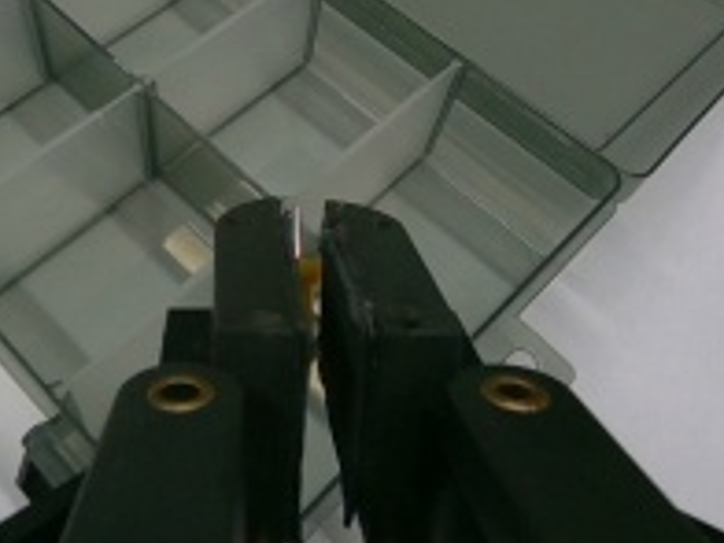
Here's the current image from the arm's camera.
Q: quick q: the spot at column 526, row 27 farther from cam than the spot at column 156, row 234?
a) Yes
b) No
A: a)
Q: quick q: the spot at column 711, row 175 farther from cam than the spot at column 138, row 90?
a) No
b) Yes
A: b)
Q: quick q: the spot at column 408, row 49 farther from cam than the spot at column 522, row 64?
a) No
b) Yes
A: a)
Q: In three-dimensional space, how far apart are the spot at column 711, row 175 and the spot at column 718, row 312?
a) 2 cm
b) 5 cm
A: b)
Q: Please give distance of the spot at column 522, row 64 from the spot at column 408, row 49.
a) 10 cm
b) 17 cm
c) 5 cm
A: c)
